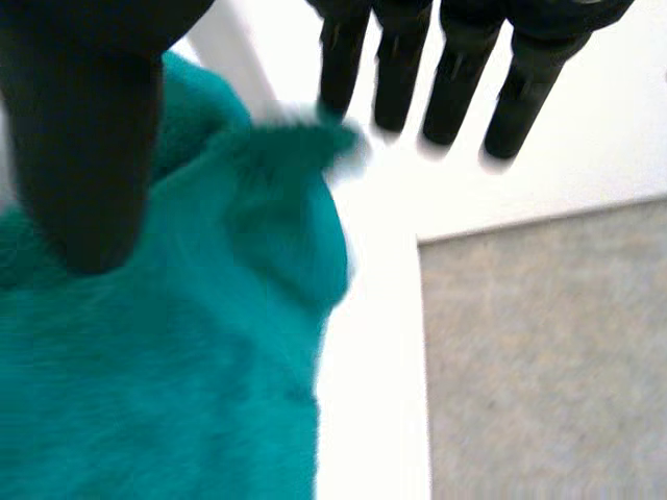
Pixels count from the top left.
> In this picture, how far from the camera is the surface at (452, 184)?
78 centimetres
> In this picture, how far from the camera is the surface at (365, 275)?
46 centimetres
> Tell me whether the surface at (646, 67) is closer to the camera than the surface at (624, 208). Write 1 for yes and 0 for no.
1
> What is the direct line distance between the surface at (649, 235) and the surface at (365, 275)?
58 centimetres
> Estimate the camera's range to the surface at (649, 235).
71 centimetres
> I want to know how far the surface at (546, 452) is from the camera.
56 centimetres
